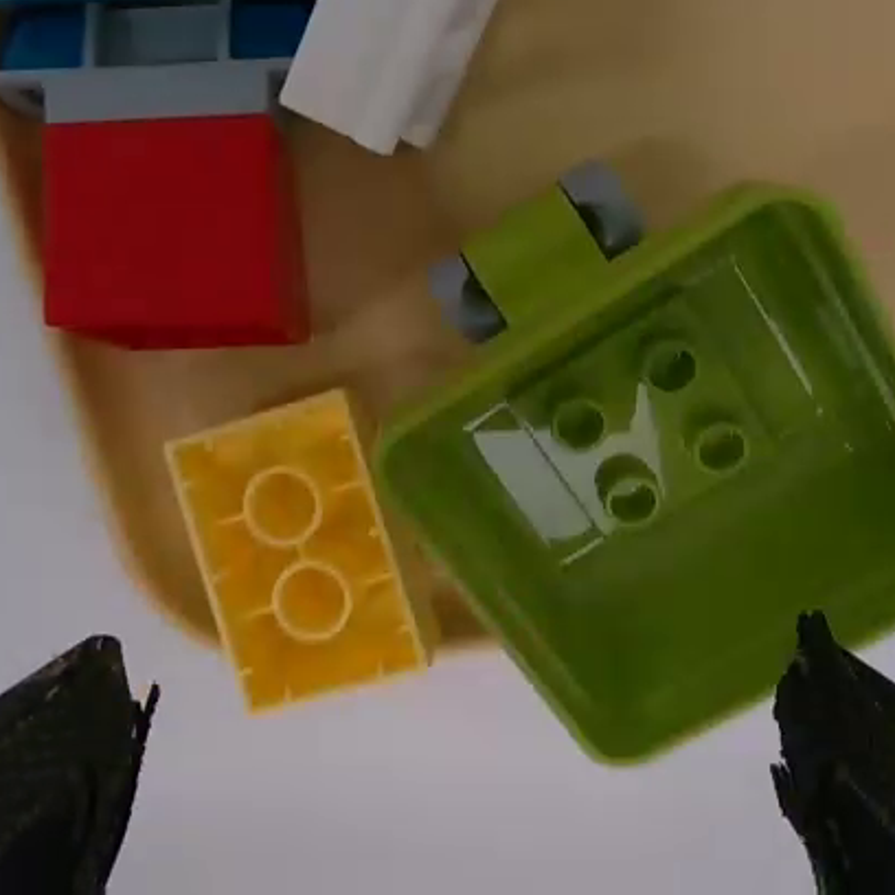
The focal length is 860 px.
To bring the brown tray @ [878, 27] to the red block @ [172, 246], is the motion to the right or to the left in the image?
left
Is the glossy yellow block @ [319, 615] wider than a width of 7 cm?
no
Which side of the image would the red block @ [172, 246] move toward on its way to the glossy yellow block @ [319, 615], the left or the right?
right
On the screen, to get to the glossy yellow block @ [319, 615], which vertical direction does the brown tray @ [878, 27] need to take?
down
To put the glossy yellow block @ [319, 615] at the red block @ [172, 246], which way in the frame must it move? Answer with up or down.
up
